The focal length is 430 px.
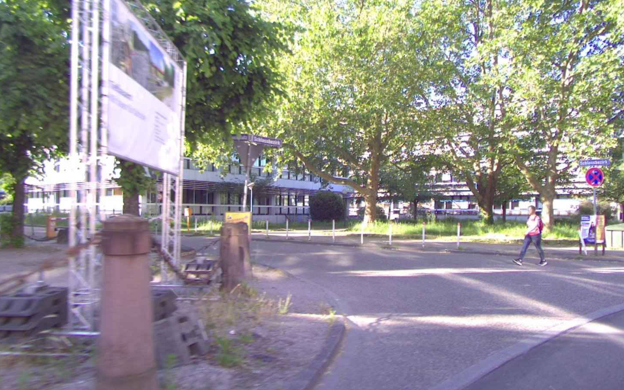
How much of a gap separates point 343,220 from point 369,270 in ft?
99.3

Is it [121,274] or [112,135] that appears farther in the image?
[121,274]

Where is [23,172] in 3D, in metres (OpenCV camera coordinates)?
(-9.07, -0.68, 13.15)

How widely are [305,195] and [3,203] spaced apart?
40752 millimetres

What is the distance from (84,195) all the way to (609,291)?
844 centimetres

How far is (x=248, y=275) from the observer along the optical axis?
8.67 metres

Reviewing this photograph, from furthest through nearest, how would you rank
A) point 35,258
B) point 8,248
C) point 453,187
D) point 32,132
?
point 453,187, point 8,248, point 35,258, point 32,132

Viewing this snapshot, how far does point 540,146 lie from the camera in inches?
1307

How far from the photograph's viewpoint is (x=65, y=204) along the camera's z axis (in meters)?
39.6

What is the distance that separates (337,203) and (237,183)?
38.0ft

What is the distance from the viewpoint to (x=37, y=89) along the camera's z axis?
7.06 m

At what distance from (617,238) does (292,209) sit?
110 ft

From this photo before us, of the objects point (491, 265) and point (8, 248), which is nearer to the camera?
point (491, 265)

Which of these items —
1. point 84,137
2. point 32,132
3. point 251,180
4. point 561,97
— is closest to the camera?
point 84,137

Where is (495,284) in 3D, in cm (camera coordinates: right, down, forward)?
(357, 168, 847)

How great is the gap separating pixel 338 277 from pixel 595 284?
4.93 metres

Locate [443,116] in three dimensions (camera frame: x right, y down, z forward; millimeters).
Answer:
(7783, -4443, 25920)

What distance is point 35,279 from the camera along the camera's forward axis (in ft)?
25.5

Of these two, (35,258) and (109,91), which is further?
(35,258)

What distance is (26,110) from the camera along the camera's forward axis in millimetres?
7413

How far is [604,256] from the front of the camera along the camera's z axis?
13068mm

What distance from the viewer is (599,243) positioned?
1695 cm

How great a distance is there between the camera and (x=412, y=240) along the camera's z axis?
19.5m
